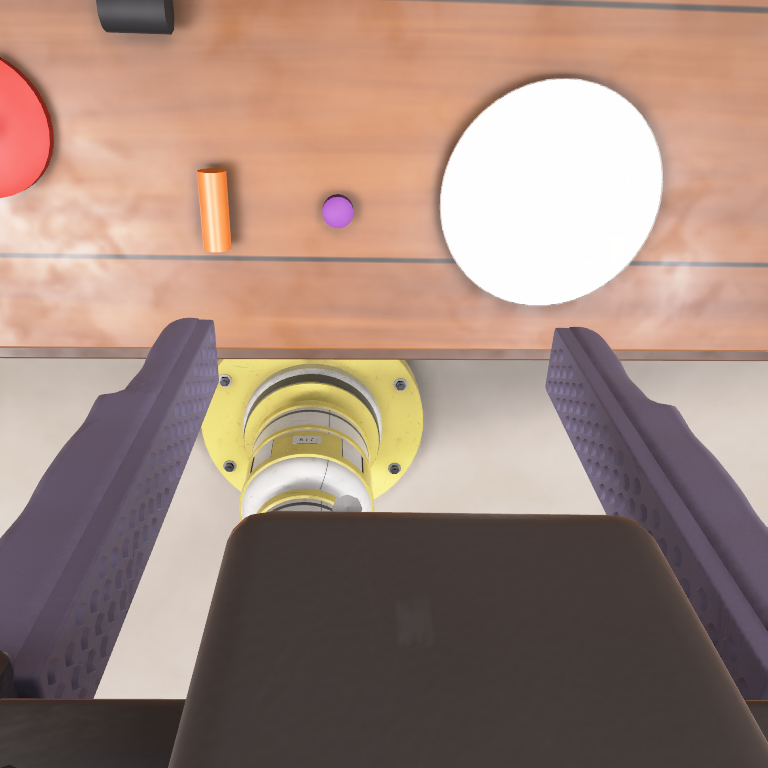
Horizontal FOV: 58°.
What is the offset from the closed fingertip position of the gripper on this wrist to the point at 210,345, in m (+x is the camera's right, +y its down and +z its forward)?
(-0.040, -0.002, -0.009)

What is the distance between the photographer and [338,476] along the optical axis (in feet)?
3.36

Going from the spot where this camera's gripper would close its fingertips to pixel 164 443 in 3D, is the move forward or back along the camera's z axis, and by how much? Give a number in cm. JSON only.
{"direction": "back", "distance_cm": 4.6}

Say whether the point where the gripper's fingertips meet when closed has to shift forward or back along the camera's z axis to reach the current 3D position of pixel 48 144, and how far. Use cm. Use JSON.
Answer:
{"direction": "forward", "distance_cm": 20.6}

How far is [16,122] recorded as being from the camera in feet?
1.20

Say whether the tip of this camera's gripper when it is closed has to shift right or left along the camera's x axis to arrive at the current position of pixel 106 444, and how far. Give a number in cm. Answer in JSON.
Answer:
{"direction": "left", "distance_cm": 4.5}

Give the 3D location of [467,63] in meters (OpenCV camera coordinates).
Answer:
(0.045, -0.173, 0.374)

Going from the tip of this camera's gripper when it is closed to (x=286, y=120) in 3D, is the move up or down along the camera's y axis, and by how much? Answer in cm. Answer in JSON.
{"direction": "up", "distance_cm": 13.8}

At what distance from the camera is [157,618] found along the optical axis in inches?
61.62

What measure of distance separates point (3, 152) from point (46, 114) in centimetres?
3.1

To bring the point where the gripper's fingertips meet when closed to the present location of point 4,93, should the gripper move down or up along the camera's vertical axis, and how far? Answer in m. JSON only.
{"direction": "up", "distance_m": 0.144}

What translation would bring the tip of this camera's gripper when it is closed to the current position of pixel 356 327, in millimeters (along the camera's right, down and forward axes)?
(-18, -29, 270)

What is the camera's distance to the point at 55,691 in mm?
79

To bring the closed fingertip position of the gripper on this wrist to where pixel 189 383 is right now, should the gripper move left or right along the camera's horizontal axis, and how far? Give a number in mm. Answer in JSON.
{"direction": "left", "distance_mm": 39}

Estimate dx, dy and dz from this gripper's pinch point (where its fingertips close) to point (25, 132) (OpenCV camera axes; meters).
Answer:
(-0.191, -0.127, 0.200)

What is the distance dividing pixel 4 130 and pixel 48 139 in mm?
21

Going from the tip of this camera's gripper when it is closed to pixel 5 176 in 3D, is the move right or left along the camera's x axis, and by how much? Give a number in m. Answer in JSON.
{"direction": "left", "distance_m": 0.207}

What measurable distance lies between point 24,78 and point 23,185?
5.5 centimetres

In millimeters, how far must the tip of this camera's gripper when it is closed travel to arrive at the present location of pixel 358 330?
273

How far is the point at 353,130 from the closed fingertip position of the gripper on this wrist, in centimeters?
25.6
